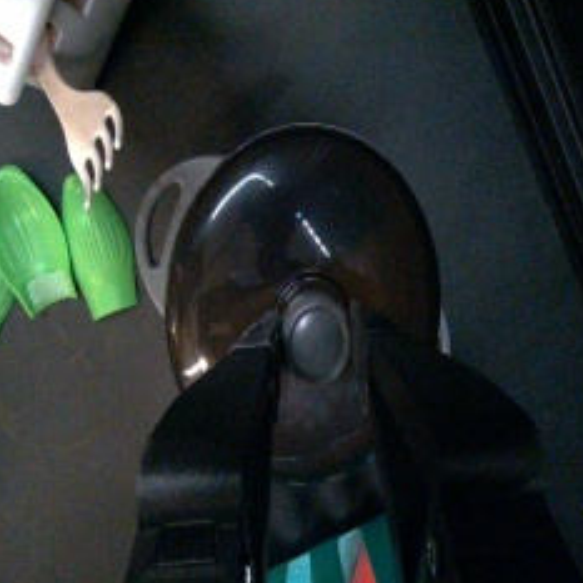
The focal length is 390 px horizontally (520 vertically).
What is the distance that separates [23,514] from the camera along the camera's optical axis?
22.6cm

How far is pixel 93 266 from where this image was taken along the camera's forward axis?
193 mm

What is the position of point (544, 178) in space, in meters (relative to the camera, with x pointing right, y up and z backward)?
(0.145, 0.048, -0.220)

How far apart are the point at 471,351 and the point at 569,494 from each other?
11.3cm

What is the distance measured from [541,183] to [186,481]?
234 millimetres

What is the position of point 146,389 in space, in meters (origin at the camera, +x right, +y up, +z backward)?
(-0.081, -0.041, -0.220)

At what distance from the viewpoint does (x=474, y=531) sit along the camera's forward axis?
0.226 ft

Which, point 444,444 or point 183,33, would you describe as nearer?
point 444,444

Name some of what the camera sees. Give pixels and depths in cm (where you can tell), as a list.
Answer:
- pot lid (301, 226)
- white fork (86, 126): 12.2 cm

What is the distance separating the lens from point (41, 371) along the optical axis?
21.1 centimetres

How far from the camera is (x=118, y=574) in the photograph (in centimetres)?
24.0

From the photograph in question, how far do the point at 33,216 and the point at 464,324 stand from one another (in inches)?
9.26

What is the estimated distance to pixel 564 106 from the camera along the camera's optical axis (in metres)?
0.196

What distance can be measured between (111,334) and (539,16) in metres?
0.248

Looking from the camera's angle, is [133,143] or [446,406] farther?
[133,143]

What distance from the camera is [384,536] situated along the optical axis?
0.229 m

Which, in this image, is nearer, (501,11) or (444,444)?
(444,444)

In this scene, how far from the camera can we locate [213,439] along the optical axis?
0.076m
